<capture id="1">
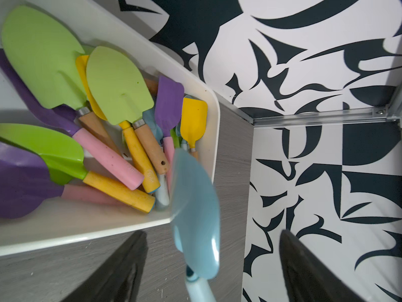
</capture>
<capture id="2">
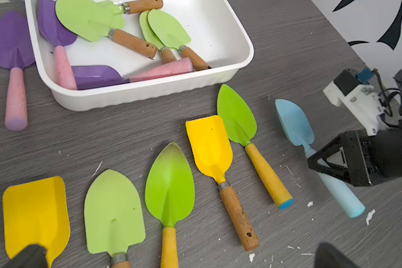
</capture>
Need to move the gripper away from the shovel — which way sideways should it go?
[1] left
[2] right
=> 2
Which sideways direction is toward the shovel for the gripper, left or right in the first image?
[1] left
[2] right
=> 1
